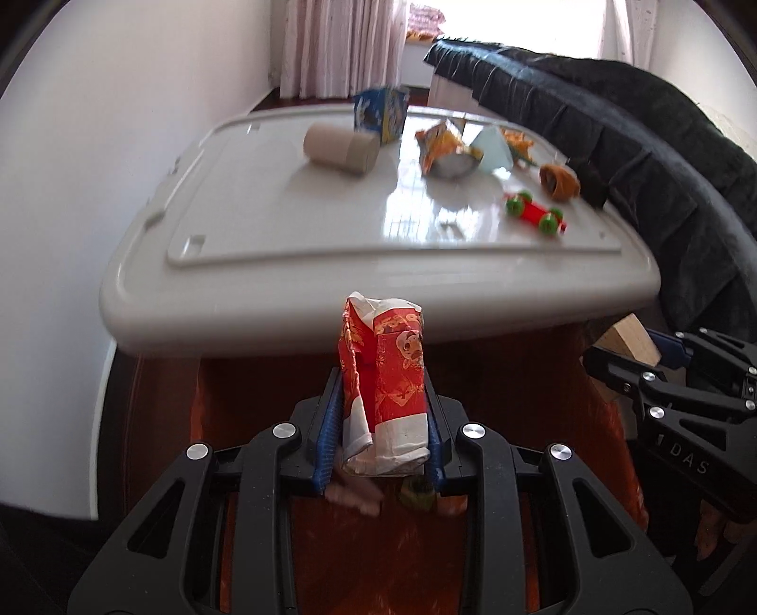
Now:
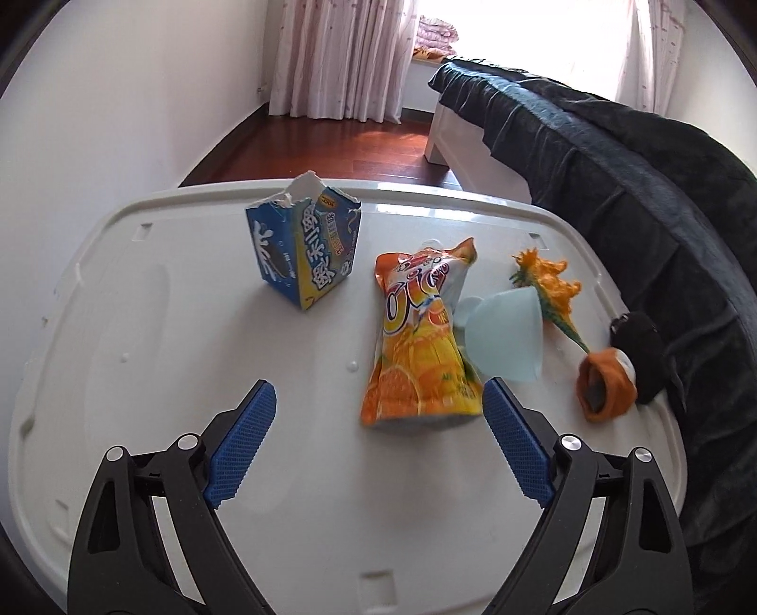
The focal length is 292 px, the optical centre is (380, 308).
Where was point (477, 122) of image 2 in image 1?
[466, 84]
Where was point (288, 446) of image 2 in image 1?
[388, 179]
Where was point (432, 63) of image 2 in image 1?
[423, 43]
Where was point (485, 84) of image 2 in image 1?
[470, 55]
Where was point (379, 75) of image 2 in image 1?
[377, 57]
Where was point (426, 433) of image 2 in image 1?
[457, 181]
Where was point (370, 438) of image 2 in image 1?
[429, 179]
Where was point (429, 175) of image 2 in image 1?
hidden
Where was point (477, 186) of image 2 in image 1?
hidden
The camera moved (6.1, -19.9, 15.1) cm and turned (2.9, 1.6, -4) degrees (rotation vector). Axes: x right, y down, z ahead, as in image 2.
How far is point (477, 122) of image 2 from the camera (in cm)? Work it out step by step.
Same point in image 1: (466, 84)
Lens distortion: too large to triangulate
Estimated depth ≈ 65.6 cm
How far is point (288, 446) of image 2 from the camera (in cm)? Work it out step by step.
Same point in image 1: (388, 179)
Lens distortion: too large to triangulate
Estimated depth ≈ 14.6 cm
